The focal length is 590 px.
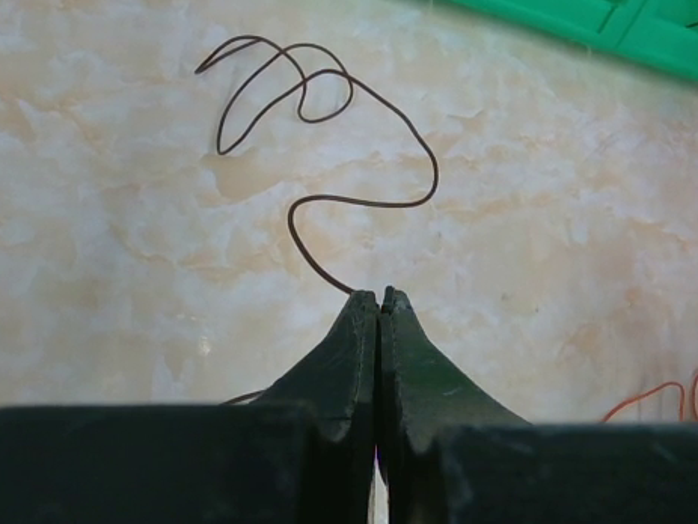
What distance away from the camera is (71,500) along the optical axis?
0.107 feet

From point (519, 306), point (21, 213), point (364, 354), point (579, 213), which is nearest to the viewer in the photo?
point (364, 354)

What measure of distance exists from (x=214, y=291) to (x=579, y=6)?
278 millimetres

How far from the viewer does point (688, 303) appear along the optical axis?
0.390 m

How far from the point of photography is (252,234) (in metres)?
0.314

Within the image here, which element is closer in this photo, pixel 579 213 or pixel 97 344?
pixel 97 344

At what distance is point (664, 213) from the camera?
0.396m

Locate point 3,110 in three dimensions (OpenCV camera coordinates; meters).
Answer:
(-0.168, -0.074, 0.289)

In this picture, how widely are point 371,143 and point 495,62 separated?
108 mm

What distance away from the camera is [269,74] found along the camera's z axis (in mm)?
330

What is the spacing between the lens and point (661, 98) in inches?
16.20

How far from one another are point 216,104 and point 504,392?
9.03 inches

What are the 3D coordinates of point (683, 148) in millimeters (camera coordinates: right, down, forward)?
(243, -83, 410)

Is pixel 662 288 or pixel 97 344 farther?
pixel 662 288

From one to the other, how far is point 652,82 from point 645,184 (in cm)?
8.1

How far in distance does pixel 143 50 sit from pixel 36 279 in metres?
0.130

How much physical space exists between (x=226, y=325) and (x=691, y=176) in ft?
1.111

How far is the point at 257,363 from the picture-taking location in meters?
0.306

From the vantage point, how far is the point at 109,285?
291 mm

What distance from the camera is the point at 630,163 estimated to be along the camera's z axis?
0.394 m

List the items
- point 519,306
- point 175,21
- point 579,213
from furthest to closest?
1. point 579,213
2. point 519,306
3. point 175,21

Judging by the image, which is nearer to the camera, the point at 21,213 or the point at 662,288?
the point at 21,213

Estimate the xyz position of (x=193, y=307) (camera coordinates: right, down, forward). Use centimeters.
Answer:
(-7.8, 2.3, 30.1)
